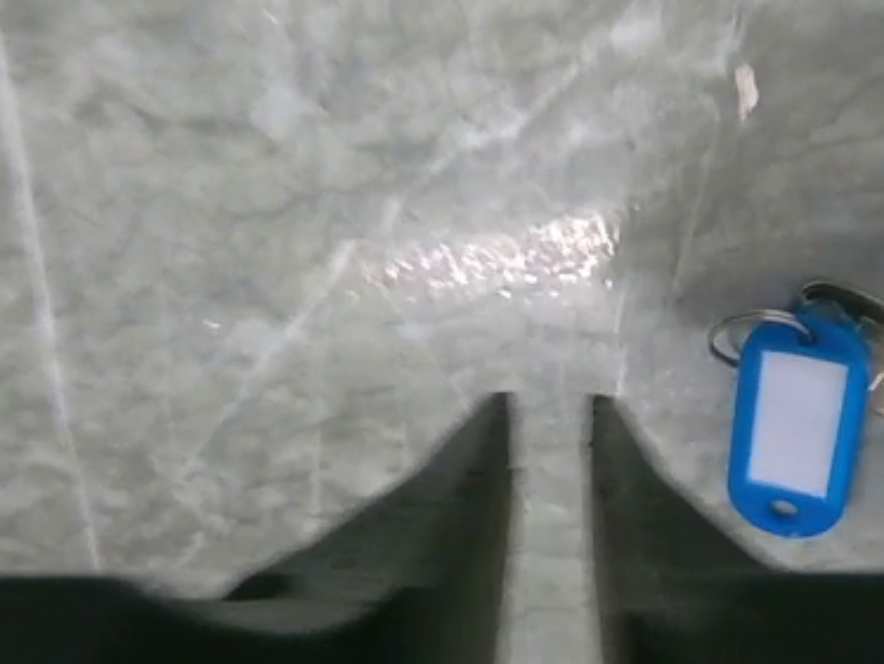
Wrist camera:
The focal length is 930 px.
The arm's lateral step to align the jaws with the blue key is 4.4 cm right.
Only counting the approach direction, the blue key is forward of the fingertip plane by 1.2 cm.
